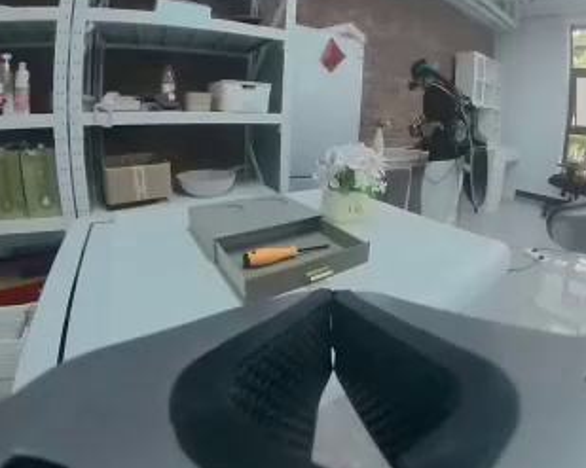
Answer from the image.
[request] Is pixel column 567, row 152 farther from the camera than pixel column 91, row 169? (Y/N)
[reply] Y
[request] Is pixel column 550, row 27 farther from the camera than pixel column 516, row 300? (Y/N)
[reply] Y
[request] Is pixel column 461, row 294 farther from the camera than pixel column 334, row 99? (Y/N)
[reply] N
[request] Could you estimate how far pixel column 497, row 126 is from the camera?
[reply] 11.0 ft
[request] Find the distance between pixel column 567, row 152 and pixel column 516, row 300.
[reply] 10.9 ft
